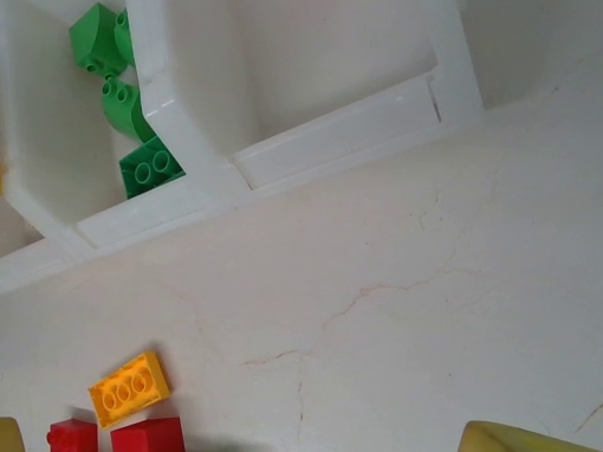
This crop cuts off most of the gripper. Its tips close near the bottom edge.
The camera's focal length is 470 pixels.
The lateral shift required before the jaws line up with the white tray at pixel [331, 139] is 4.0 centimetres right.
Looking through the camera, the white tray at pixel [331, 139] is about 20.3 centimetres away.
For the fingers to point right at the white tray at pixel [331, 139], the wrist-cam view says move up.
